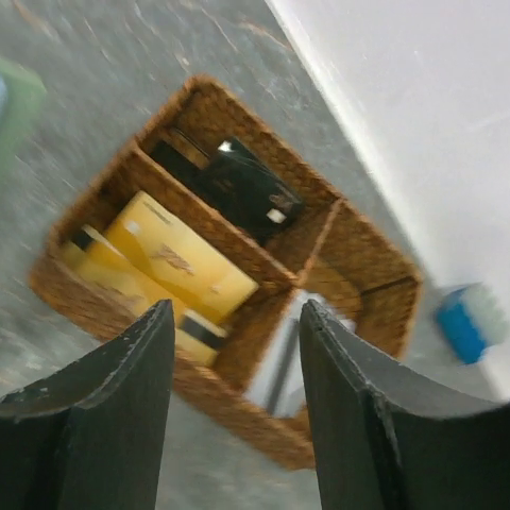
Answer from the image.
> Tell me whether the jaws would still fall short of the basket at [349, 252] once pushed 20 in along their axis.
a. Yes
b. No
b.
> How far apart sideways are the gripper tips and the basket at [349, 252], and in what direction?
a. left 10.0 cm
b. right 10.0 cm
b.
